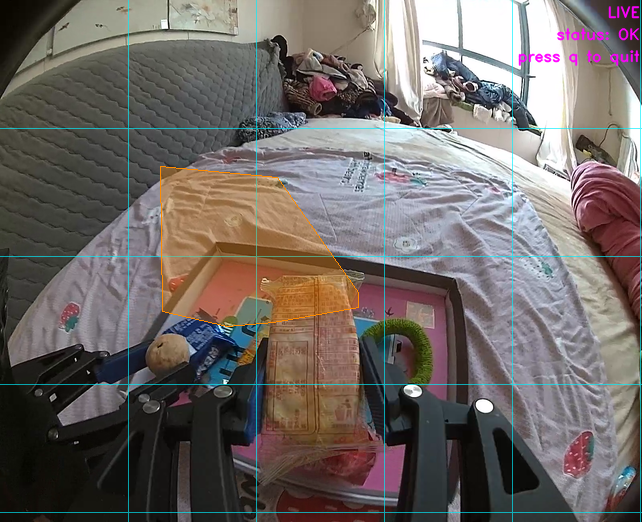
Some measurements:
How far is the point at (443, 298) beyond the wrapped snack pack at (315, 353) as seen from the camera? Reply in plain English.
The point at (443, 298) is farther by 0.161m.
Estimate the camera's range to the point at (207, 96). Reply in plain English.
It's roughly 0.707m from the lens.
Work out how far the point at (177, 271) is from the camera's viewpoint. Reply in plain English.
I'd estimate 0.316m.
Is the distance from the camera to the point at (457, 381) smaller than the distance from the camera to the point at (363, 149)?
Yep.
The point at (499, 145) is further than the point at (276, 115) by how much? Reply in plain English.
Estimated 0.671m.
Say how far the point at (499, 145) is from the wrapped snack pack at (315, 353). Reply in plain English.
approx 2.815m
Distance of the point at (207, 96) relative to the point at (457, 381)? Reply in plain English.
My estimate is 1.136m.
